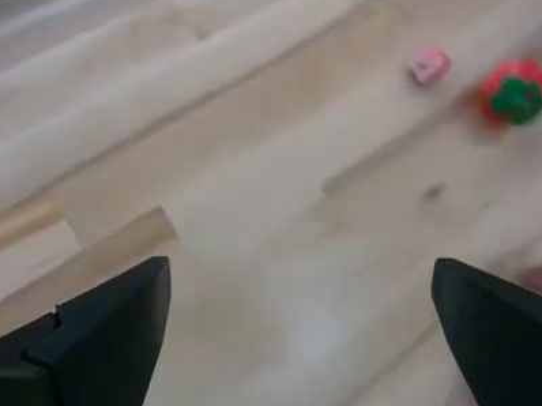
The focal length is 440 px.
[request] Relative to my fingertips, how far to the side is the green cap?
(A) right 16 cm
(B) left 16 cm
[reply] (A)
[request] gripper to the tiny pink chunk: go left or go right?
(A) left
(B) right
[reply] (B)
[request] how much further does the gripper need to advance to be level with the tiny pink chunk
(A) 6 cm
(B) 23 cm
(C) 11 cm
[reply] (B)
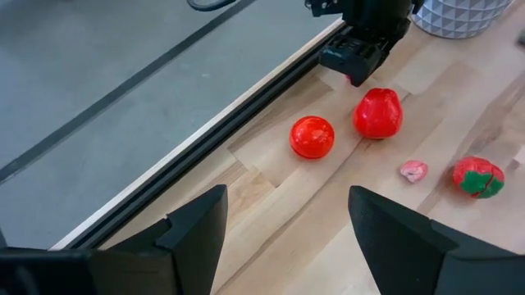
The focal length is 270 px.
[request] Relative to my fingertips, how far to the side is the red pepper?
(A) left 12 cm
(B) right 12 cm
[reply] (B)
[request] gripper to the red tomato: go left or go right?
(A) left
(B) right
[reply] (B)
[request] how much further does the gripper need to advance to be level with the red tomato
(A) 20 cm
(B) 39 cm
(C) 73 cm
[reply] (A)
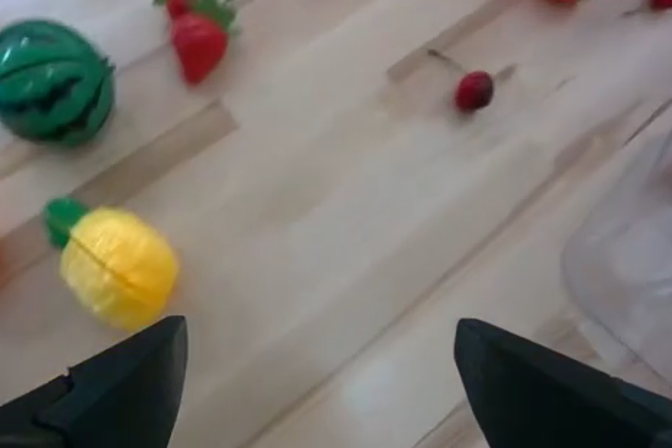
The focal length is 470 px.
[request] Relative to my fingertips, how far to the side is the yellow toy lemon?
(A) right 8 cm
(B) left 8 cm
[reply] (B)
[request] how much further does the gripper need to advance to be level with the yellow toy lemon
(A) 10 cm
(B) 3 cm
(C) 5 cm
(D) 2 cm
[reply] (A)
